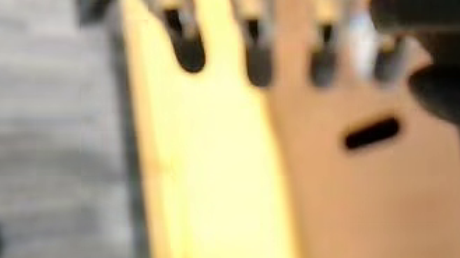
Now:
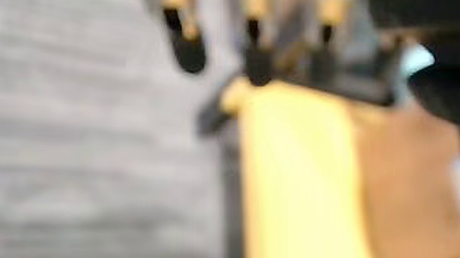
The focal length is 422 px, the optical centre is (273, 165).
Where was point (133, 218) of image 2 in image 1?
[9, 113]
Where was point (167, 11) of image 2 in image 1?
on the gripper
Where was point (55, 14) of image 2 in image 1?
out of view
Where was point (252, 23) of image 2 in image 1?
on the gripper
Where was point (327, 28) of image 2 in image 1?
on the gripper
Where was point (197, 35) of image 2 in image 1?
on the gripper
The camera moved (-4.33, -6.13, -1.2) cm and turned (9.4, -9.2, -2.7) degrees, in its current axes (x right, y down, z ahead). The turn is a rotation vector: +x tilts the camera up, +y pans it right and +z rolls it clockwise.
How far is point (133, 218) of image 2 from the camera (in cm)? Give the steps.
Same point in image 1: (9, 113)
Lens distortion: small
Without the rotation = (9, 113) rotated by (-9.4, 9.2, 2.7) degrees = (98, 174)
Shift in y = 174 - 218 = -44 px
Pixels from centre = 174 - 165 = 9 px
Depth = (focal length * move down - pixels from centre * move ahead) / shift = (422 * (-6.13) - 9 * (-1.2)) / (-44) = (-2586.86 - (-10.8)) / (-44) = -2576.06 / (-44) = 58.5 cm
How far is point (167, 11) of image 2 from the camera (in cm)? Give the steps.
Same point in image 1: it moves with the camera, so can't triangulate
Estimated depth ~ 13.9 cm
